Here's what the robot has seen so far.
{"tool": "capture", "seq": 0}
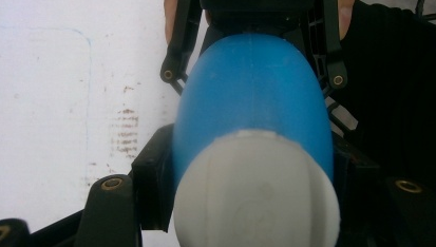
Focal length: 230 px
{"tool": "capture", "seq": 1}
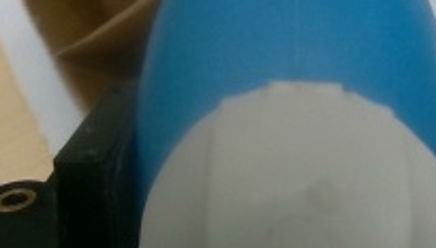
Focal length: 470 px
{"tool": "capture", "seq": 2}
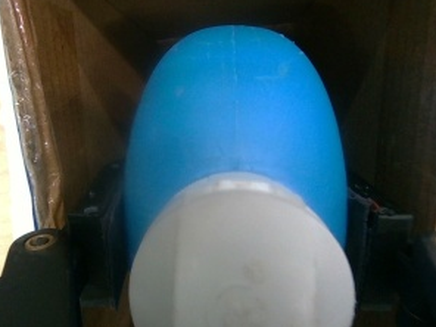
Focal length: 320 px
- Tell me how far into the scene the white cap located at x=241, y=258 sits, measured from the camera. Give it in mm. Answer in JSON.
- {"result_mm": 54}
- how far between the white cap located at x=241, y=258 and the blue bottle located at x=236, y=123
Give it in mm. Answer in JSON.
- {"result_mm": 28}
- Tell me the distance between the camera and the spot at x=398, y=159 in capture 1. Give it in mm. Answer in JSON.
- {"result_mm": 56}
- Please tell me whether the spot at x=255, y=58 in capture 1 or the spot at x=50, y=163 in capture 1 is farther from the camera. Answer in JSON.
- {"result": "spot at x=50, y=163 in capture 1"}
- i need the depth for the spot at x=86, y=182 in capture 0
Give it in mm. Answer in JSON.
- {"result_mm": 342}
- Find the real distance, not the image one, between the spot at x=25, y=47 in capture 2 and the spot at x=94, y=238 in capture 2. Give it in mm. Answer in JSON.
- {"result_mm": 46}
